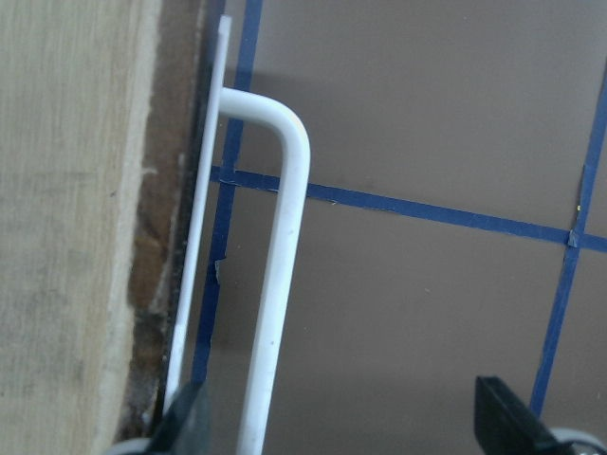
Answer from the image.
the camera and the spot at pixel (576, 330) less than 20 cm apart? Reply YES or NO. Answer: NO
Is the spot at pixel (170, 287) more in the foreground than the spot at pixel (529, 101)? Reply YES or NO. Answer: YES
checking depth order, the spot at pixel (462, 380) or the spot at pixel (137, 383) nearer the camera? Answer: the spot at pixel (137, 383)
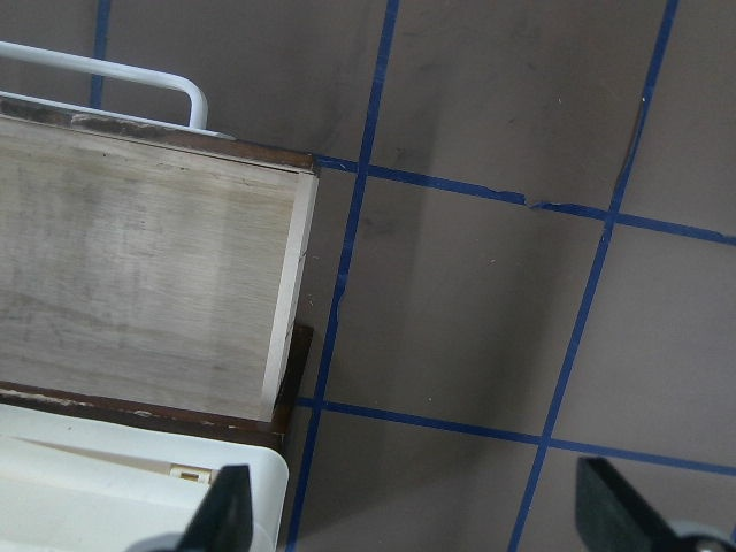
the camera and the spot at pixel (235, 39) less than 20 cm apart? Reply YES or NO. Answer: NO
Is the spot at pixel (627, 490) more in the foreground than the spot at pixel (718, 147)? Reply YES or NO. Answer: YES
checking depth order, the spot at pixel (22, 297) or the spot at pixel (543, 202) nearer the camera? Answer: the spot at pixel (22, 297)
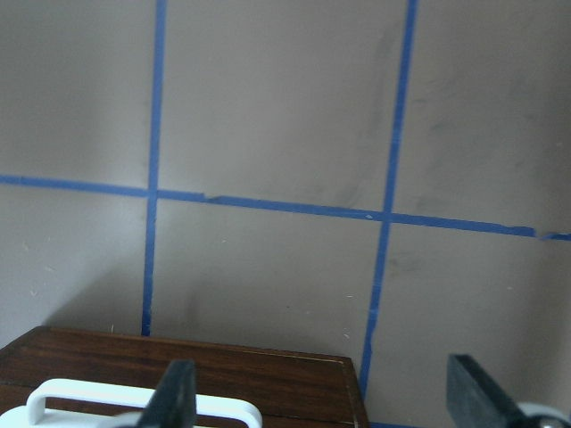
the camera and the spot at pixel (50, 312) less than 100 cm apart? Reply YES or NO. Answer: YES
